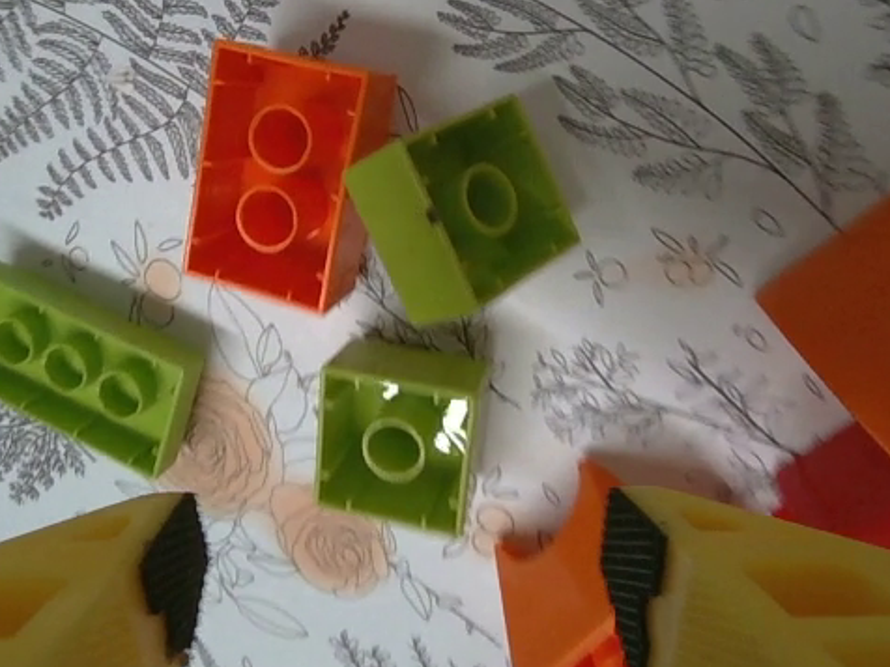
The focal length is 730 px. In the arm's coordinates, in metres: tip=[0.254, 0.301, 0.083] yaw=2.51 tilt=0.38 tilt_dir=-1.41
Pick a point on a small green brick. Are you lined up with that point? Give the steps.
Small green brick: pixel (395, 436)
Going straight down, the gripper lands at: (475, 382)
Offset right in the image ≈ -0.016 m
Offset up in the image ≈ -0.013 m
Image right, in the arm's axes = (cos(yaw), sin(yaw)) = (cos(2.51), sin(2.51)) = (-0.807, 0.590)
Image up, in the arm's axes = (-sin(yaw), cos(yaw)) = (-0.590, -0.807)
Move = offset right × image right + offset up × image up = -0.016 × (-0.807, 0.590) + (-0.013) × (-0.590, -0.807) = (0.021, 0.001) m
New position = tip + move = (0.254, 0.301) + (0.021, 0.001) = (0.275, 0.302) m
Length of the move = √(0.021² + 0.001²) = 0.021 m
Lined up (within 0.02 m)? 0.021 ≥ 0.02, so no
